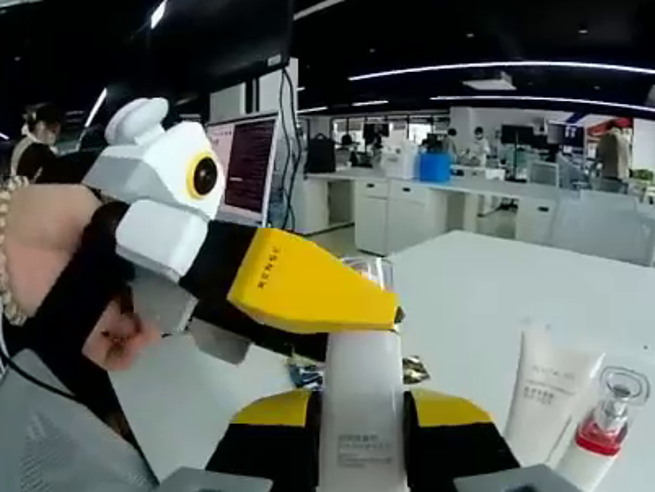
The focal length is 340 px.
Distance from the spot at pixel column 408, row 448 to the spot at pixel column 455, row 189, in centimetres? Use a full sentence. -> From the spot at pixel column 455, row 189 to the spot at pixel column 408, row 448 it is 259.6 centimetres.
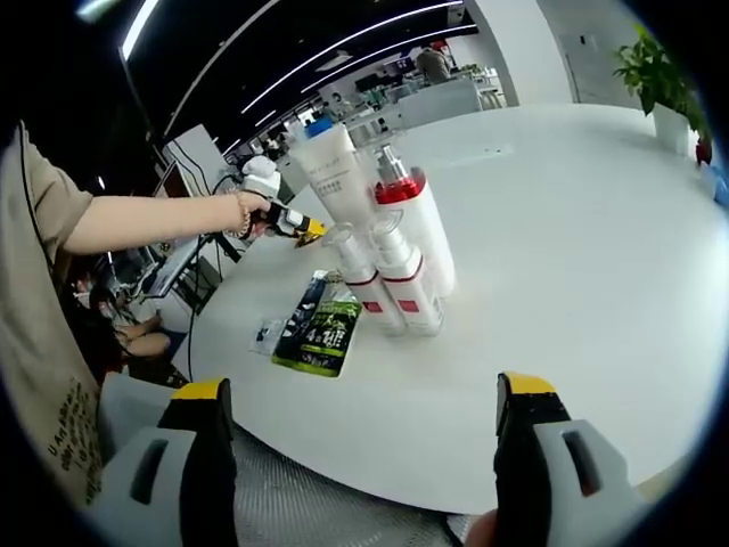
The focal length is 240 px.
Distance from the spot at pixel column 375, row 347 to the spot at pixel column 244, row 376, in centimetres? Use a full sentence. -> From the spot at pixel column 244, row 376 to the spot at pixel column 375, row 347 it is 19.7 centimetres.
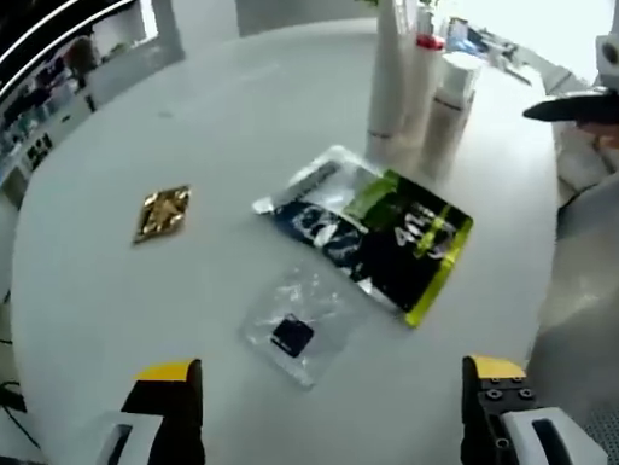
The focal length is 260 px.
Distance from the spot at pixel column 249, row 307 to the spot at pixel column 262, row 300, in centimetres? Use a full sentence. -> From the spot at pixel column 262, row 300 to the spot at pixel column 249, row 307 it is 1.1 centimetres.
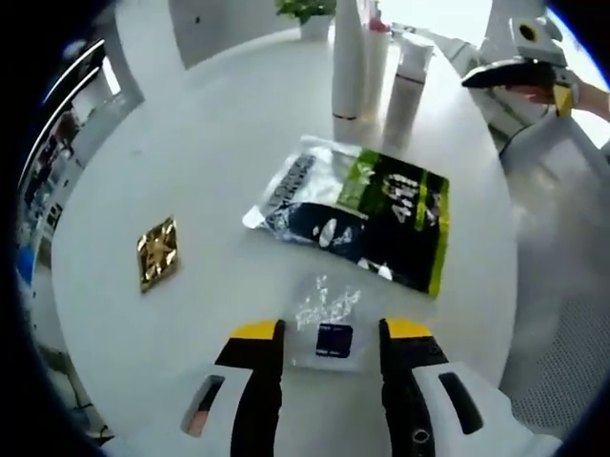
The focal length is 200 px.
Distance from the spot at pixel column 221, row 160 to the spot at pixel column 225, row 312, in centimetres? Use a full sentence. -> From the spot at pixel column 225, row 312 to the spot at pixel column 221, row 160 it is 15.9 centimetres.
